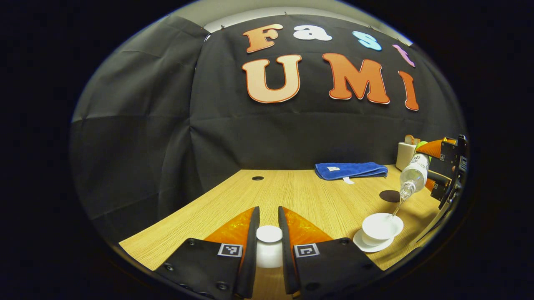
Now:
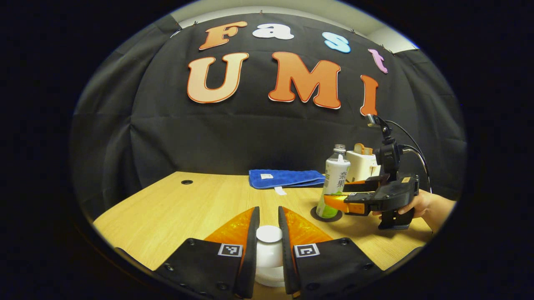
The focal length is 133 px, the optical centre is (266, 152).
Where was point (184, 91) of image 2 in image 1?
[244, 92]
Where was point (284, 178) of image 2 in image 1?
[350, 169]
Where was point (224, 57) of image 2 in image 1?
[278, 59]
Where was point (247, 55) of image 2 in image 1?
[299, 57]
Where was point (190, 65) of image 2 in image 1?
[244, 67]
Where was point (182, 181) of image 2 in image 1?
[252, 178]
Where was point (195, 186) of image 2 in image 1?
[269, 181]
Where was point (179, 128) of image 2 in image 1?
[245, 127]
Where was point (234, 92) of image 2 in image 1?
[297, 92]
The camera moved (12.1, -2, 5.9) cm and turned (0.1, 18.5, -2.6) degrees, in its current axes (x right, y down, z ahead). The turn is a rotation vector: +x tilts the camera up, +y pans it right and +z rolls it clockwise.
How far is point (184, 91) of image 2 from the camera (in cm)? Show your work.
Match in image 1: (244, 92)
Lens distortion: too large to triangulate
Depth by eye ≈ 51.9 cm
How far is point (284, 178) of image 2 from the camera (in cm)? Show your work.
Match in image 1: (350, 169)
Lens distortion: too large to triangulate
Depth by eye ≈ 57.9 cm
